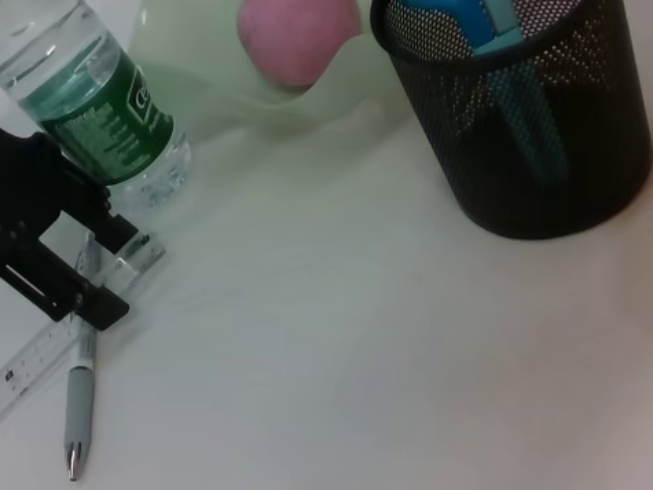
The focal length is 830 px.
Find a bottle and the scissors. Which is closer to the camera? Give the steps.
Bottle: pixel (46, 46), depth ≈ 39.4 cm
Scissors: pixel (490, 25), depth ≈ 31.2 cm
Compare the depths: 31.2 < 39.4
Answer: scissors
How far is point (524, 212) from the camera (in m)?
0.324
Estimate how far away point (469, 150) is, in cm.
30.7
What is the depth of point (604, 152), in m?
0.301
